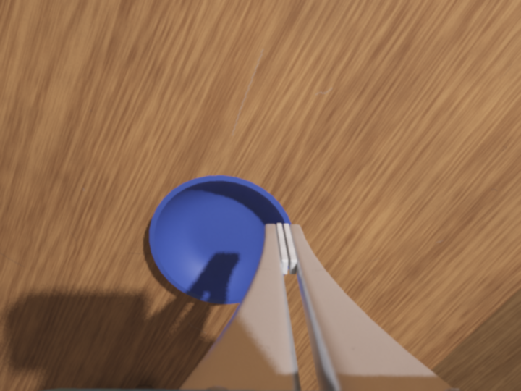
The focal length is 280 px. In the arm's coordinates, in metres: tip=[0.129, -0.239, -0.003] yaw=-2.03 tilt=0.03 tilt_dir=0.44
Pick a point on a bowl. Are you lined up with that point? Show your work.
Bowl: pixel (213, 236)
Where the gripper would land: (277, 189)
Offset right in the picture ≈ -0.040 m
Offset up in the picture ≈ -0.032 m
Picture right, in the arm's axes = (cos(yaw), sin(yaw)) = (cos(-2.03), sin(-2.03)) = (-0.443, -0.896)
Picture up, in the arm's axes = (-sin(yaw), cos(yaw)) = (0.896, -0.443)
Move = offset right · picture right + offset up · picture up = -0.040 · (-0.443, -0.896) + (-0.032) · (0.896, -0.443) = (-0.011, 0.050) m
New position = tip + move = (0.129, -0.239) + (-0.011, 0.050) = (0.118, -0.189) m
Length of the move = √((-0.011)² + 0.050²) = 0.051 m
Lined up (within 0.02 m)? 0.051 ≥ 0.02, so no
